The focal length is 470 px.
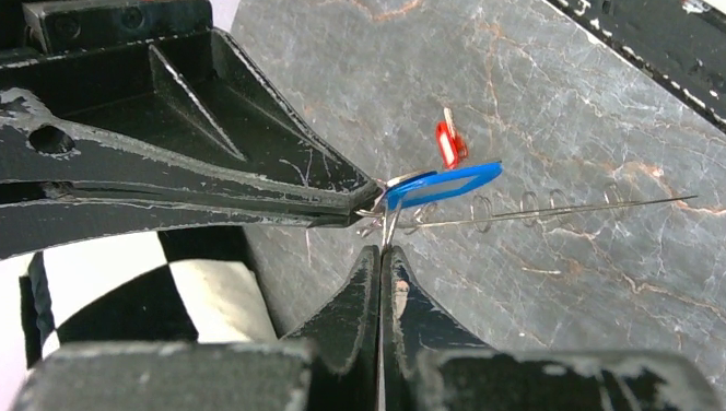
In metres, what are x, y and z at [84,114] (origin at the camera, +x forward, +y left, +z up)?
(0.139, 0.080, 0.026)

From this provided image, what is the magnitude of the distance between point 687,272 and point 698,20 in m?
0.16

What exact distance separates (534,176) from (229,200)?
30.5 cm

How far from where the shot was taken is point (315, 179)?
133 millimetres

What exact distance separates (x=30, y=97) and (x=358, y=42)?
447 mm

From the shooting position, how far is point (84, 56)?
13.4 cm

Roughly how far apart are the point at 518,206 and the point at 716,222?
0.14m

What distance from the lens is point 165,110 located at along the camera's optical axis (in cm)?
14.6

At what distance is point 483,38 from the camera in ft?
1.33

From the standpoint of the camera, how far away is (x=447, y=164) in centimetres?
43.7

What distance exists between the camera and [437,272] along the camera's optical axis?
0.46 metres

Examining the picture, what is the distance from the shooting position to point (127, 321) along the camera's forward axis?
0.59 meters

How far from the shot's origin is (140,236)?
0.66 meters

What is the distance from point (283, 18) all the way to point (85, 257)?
0.41 m

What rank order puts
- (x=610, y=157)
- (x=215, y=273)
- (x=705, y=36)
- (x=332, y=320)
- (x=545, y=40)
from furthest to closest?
(x=215, y=273) → (x=545, y=40) → (x=610, y=157) → (x=705, y=36) → (x=332, y=320)

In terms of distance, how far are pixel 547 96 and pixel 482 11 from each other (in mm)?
102

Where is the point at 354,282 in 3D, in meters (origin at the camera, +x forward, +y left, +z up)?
(0.114, 0.002, -0.018)

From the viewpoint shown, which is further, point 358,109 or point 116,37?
point 358,109

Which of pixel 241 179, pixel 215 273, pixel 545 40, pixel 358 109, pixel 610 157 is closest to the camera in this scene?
pixel 241 179

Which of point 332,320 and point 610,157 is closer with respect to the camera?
point 332,320

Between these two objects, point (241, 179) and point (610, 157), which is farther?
point (610, 157)

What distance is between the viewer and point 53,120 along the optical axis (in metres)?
0.12

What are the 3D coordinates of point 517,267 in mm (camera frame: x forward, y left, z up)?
(394, -131, -52)
